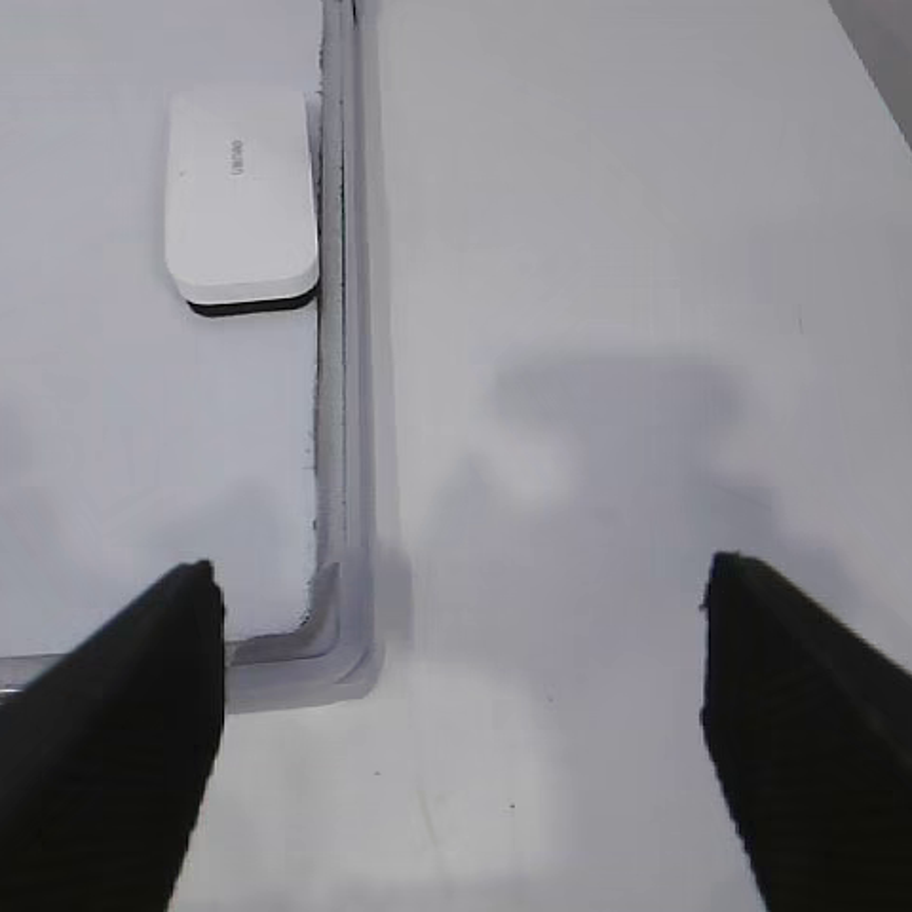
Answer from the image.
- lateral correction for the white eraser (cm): left: 9
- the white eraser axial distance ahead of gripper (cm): 29
